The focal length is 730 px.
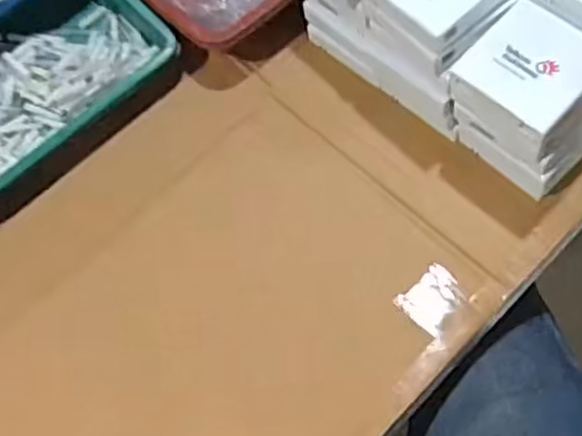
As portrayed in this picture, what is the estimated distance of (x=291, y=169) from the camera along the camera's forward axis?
0.631 metres

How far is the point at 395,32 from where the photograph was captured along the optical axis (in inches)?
21.44

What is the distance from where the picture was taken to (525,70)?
504 millimetres

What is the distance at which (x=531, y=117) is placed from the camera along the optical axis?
0.492 meters

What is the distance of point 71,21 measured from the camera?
2.244ft

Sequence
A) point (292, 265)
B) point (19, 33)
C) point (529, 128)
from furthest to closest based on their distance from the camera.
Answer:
point (19, 33), point (292, 265), point (529, 128)

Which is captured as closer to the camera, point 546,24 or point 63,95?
point 546,24

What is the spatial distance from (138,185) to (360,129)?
193 millimetres

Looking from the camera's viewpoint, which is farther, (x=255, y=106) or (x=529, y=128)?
(x=255, y=106)

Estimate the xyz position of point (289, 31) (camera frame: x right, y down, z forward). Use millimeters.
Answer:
(-1, -168, 659)

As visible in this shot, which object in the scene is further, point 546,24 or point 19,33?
point 19,33

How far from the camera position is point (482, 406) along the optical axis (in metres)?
0.521

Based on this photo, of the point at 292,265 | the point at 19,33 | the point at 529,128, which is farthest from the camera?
the point at 19,33

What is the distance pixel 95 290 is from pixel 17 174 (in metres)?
0.125

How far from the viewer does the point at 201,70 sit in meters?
0.666

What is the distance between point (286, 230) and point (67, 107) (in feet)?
0.722

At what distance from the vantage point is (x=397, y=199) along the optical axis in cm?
60.2

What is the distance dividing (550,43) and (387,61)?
135 millimetres

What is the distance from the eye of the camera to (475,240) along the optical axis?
22.43 inches

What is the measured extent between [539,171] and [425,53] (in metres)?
0.121

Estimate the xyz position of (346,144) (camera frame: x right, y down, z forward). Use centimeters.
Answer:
(4.8, -6.4, 62.7)

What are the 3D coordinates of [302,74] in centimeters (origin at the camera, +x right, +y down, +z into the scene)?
(1.1, -12.8, 65.3)

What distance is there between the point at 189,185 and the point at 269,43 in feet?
0.489
